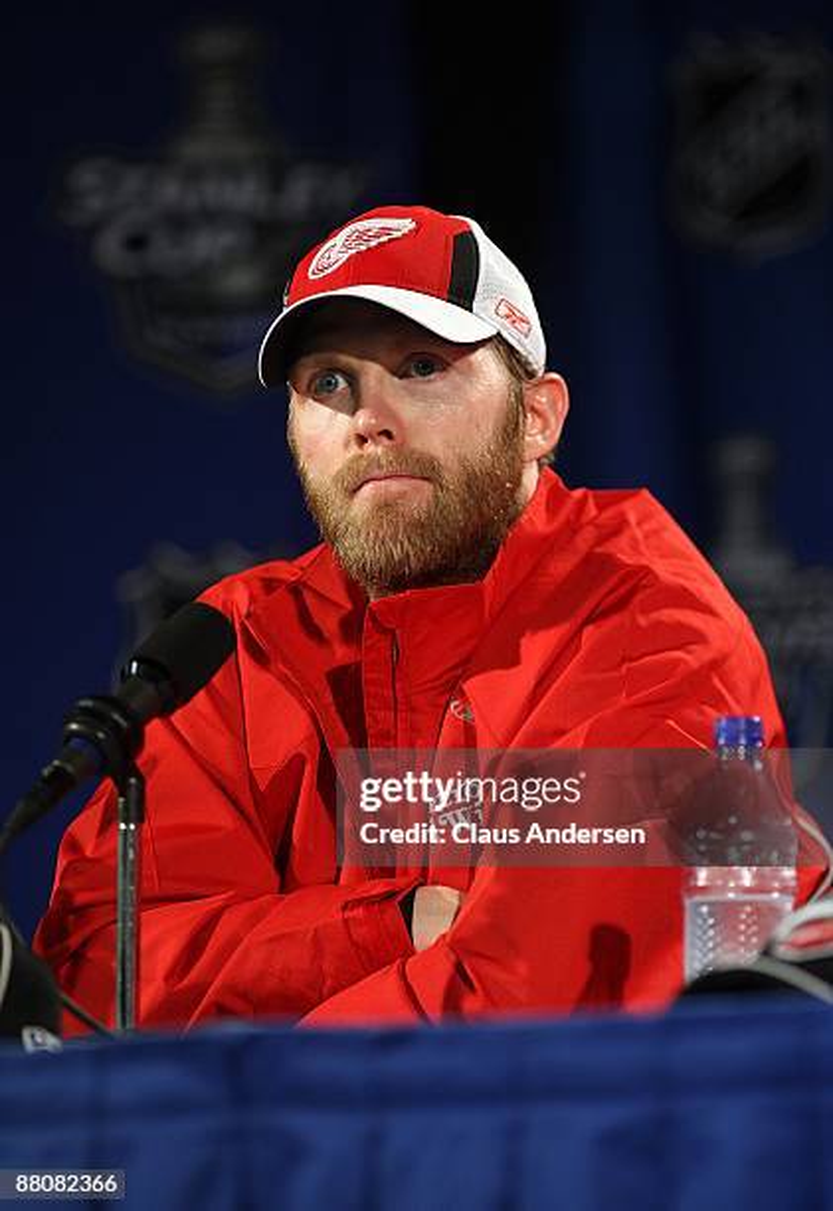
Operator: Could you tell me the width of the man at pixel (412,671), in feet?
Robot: 1.9
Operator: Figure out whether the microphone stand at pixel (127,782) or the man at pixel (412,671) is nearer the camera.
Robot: microphone stand
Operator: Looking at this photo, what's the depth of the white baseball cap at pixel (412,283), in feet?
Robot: 8.1
